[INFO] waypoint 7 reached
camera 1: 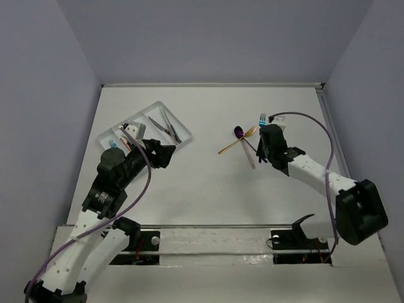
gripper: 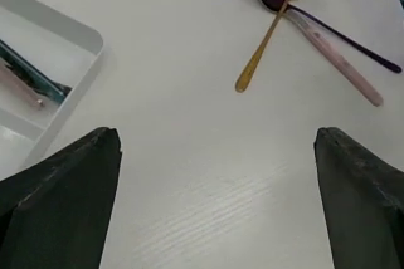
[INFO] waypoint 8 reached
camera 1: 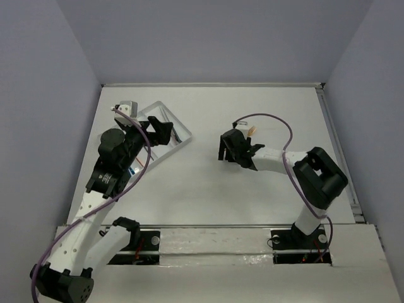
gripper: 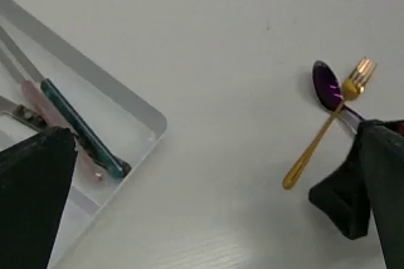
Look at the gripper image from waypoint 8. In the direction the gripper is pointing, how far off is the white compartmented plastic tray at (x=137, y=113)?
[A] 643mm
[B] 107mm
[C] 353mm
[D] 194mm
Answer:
D
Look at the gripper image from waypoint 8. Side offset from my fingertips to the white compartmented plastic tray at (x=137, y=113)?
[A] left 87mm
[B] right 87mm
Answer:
A
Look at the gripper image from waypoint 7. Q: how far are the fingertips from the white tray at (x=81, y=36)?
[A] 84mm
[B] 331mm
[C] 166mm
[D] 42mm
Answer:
B
